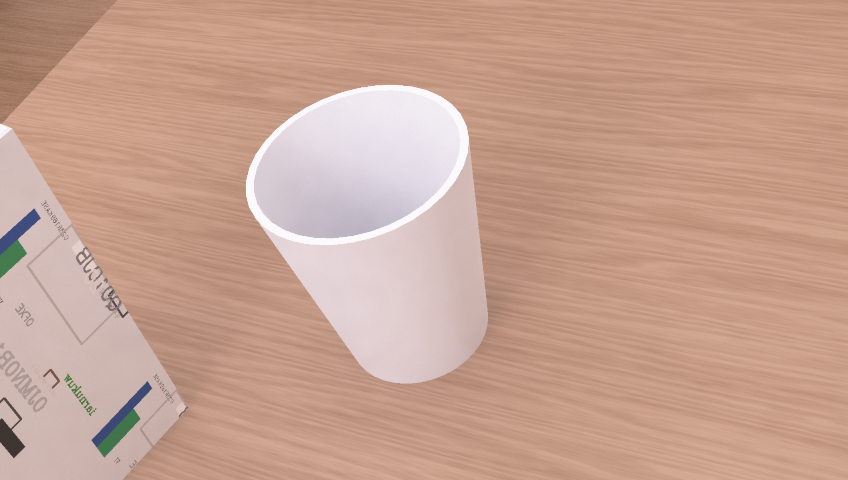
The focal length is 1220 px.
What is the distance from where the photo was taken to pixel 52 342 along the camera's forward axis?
1.414ft

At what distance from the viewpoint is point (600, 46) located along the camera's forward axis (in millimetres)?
596

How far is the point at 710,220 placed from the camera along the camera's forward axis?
50.0 cm

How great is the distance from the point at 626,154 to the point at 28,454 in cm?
27.7

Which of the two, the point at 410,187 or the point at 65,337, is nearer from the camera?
the point at 65,337

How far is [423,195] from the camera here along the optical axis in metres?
0.485

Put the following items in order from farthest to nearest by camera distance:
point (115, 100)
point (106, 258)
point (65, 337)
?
point (115, 100), point (106, 258), point (65, 337)

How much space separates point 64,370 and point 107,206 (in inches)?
6.97

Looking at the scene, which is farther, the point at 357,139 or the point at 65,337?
the point at 357,139

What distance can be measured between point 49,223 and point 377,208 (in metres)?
0.133

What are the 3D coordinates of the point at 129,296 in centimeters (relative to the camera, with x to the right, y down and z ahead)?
(-13.3, 2.6, 55.3)

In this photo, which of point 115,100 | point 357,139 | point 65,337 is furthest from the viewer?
point 115,100

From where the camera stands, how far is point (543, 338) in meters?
0.479

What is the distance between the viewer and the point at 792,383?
437 mm

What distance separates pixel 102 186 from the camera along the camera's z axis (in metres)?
0.615

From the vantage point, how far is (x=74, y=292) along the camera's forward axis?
1.418ft

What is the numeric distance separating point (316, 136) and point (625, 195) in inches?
5.52

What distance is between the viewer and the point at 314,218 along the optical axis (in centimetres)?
47.7

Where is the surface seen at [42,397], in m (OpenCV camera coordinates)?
(-0.136, 0.056, 0.435)

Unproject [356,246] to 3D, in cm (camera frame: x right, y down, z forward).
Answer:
(-2.2, 0.2, 40.7)

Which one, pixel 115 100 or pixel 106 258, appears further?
pixel 115 100

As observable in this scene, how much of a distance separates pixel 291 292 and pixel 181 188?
0.103 meters

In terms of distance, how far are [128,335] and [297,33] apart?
25.9cm
